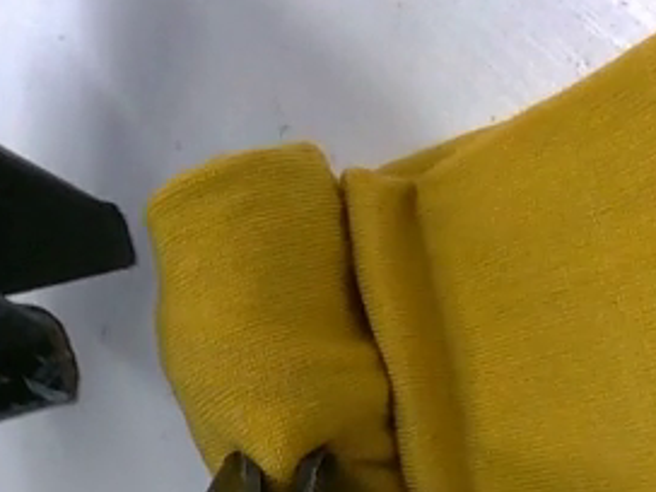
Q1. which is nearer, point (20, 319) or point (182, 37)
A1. point (20, 319)

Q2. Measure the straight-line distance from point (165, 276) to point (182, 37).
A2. 0.077 metres

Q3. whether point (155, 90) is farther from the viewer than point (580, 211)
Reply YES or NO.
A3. YES

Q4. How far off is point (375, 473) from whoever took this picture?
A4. 0.140 metres

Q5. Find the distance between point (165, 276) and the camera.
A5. 0.149 metres

